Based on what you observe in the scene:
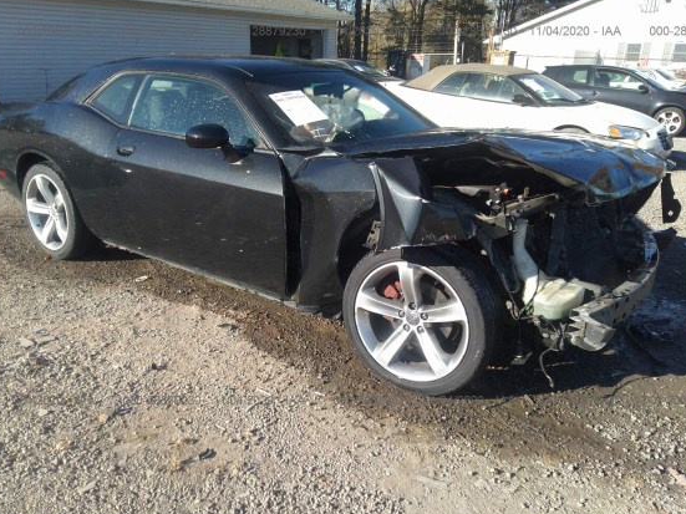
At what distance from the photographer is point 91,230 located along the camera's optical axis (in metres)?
4.59

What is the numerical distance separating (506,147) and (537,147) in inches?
11.1

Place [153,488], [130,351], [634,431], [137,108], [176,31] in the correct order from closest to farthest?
[153,488] → [634,431] → [130,351] → [137,108] → [176,31]

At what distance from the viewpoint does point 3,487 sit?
2448mm

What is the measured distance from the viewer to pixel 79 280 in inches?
180

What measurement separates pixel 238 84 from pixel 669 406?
2.98 metres

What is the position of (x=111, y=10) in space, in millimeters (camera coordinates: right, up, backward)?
(-6400, 6811, -16951)

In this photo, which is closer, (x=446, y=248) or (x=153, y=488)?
(x=153, y=488)

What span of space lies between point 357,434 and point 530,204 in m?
1.39

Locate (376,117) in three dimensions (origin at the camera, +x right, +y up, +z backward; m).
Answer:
(0.22, 0.92, -4.11)

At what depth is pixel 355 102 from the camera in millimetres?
4171

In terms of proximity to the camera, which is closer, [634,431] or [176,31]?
[634,431]

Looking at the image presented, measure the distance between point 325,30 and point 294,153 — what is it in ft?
77.7

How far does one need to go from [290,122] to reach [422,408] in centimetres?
178

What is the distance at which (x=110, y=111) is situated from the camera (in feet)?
14.3

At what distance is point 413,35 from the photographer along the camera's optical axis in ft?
139

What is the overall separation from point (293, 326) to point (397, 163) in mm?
1417

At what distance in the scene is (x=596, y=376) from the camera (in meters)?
3.47

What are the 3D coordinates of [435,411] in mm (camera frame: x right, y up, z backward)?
(452, -759, -3091)

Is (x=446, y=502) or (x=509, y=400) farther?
(x=509, y=400)

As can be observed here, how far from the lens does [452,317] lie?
3.03 metres

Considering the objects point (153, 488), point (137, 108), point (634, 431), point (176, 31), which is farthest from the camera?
point (176, 31)

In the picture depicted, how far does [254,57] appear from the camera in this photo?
4391 mm
